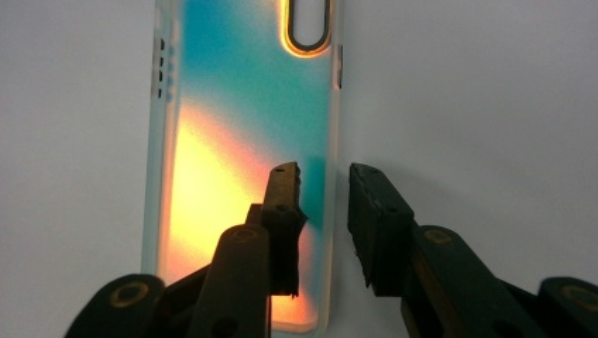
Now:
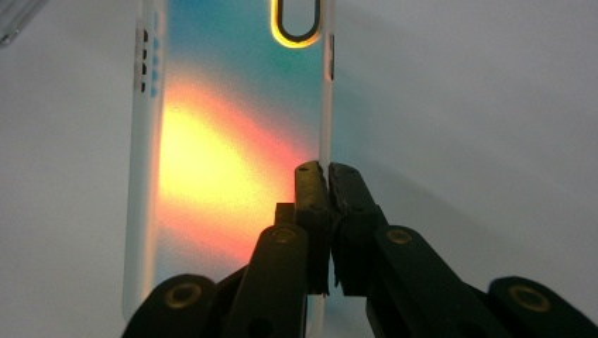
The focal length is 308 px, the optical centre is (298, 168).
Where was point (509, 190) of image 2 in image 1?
[574, 160]
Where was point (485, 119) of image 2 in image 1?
[557, 65]
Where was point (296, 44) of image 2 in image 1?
moved
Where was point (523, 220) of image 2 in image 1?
[587, 197]
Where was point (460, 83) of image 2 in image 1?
[529, 15]
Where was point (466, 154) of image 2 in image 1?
[523, 111]
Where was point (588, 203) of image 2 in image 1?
out of view
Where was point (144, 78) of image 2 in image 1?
moved
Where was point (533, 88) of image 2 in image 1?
out of view
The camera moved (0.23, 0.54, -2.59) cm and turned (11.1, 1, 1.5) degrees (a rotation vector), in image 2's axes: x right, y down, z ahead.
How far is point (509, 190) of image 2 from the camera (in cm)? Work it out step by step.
Match in image 1: (574, 160)
Lens distortion: small
Corrected for the turn = (574, 160) rotated by (-11.1, -1, -1.5) degrees = (568, 213)
Parallax in x = 568 − 509 = 59 px
Pixels from centre = 568 − 298 = 270 px
Depth = (focal length × move right − pixels from centre × move ahead) ÷ parallax = (308 × 0.23 − 270 × (-2.59)) ÷ 59 = (70.84 − (-699.3)) ÷ 59 = 770.14 ÷ 59 = 13.1 cm
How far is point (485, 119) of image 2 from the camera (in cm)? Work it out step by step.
Match in image 1: (557, 65)
Lens distortion: small
Corrected for the turn = (557, 65) rotated by (-11.1, -1, -1.5) degrees = (535, 123)
Parallax in x = 535 − 485 = 50 px
Pixels from centre = 535 − 298 = 237 px
Depth = (focal length × move right − pixels from centre × move ahead) ÷ parallax = (308 × 0.23 − 237 × (-2.59)) ÷ 50 = (70.84 − (-613.83)) ÷ 50 = 684.67 ÷ 50 = 13.7 cm
